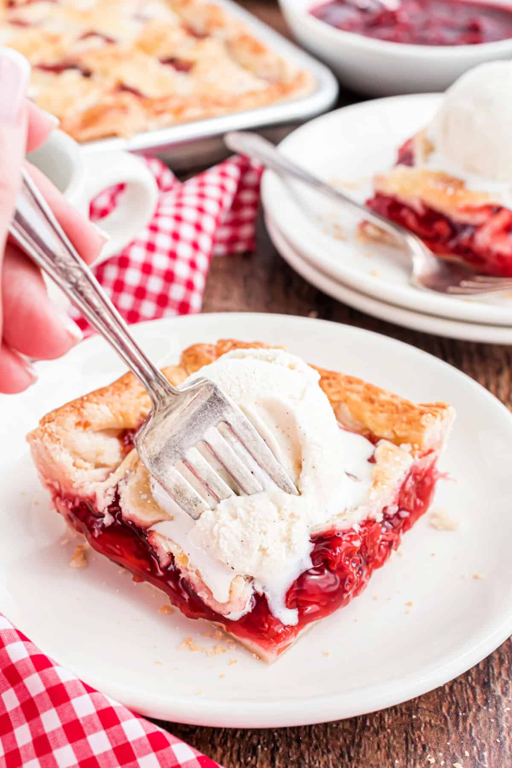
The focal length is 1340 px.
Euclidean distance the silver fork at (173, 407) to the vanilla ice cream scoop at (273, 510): 4 cm
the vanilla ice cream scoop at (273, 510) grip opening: 6 cm
